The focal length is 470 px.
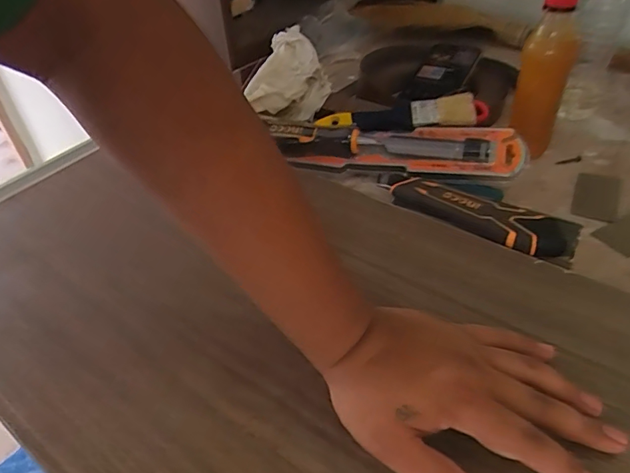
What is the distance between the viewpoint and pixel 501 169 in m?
0.488

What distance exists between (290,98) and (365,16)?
364mm

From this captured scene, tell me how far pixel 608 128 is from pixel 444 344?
1.628ft

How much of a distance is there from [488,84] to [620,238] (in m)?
0.298

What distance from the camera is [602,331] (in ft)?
1.108

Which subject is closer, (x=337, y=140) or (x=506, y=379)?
(x=506, y=379)

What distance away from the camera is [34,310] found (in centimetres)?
38.9

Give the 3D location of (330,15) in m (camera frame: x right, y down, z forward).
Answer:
(0.029, -0.415, 0.874)

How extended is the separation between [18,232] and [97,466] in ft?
0.958

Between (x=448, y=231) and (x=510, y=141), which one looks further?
(x=510, y=141)

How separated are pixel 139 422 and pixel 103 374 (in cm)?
5.0

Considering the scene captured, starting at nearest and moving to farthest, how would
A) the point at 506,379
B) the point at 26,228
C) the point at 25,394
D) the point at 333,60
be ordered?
the point at 506,379
the point at 25,394
the point at 26,228
the point at 333,60

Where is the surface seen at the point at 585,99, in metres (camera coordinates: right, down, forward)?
(0.358, -0.181, 0.614)

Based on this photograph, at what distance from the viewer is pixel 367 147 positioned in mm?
533

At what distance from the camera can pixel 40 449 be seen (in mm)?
306

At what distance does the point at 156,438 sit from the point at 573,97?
66.1 cm

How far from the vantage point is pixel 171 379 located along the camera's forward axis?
333 mm

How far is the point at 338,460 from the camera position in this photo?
0.934 ft

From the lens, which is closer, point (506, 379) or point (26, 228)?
point (506, 379)

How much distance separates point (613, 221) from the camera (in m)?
0.466

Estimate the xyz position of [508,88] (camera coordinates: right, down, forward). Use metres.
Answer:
(0.270, -0.207, 0.649)

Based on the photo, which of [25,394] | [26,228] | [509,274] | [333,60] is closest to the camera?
[25,394]

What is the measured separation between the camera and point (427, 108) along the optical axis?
546 millimetres
